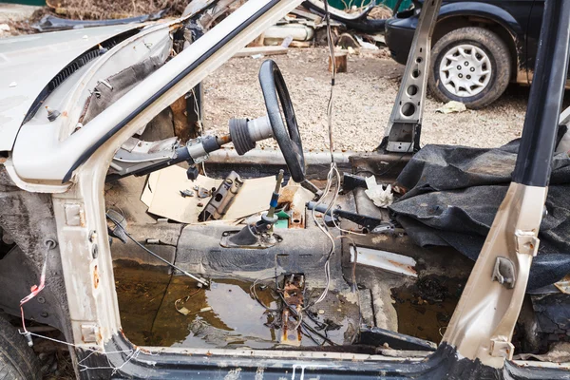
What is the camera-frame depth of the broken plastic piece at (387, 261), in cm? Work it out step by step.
Edges: (349, 252), (415, 268)
True size across the view ≈ 37.8 cm
Size in the image = sqrt((415 - 349)^2 + (268 - 252)^2) = 68 px
Focal length ≈ 490 px
Distance = focal length * true size / size in the image = 490 * 37.8 / 68 = 272.4 cm
